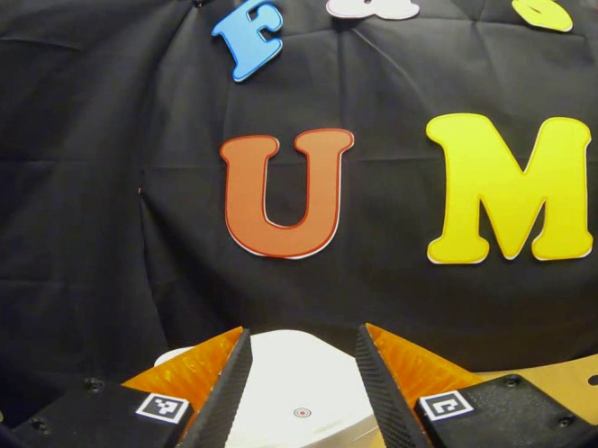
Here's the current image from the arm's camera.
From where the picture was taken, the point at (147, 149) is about 73 cm away.
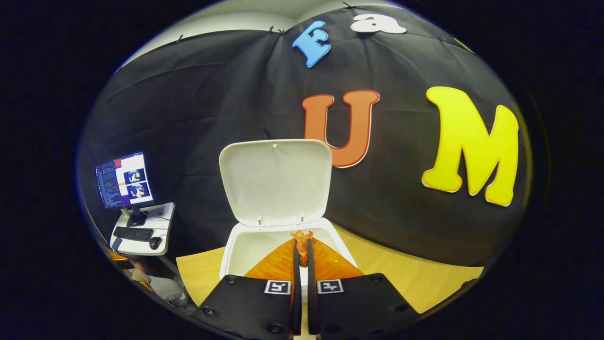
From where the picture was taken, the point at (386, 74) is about 30 cm away.
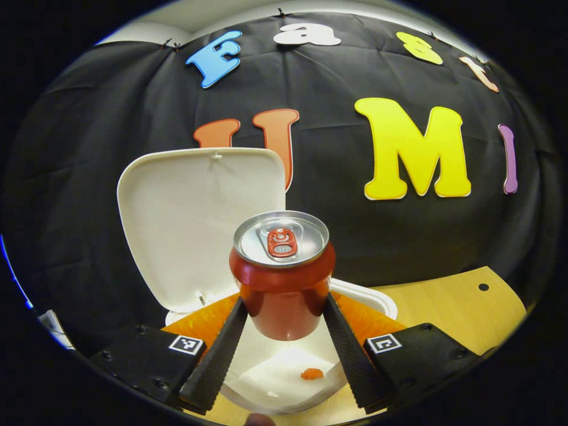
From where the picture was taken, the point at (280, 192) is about 26 cm away.
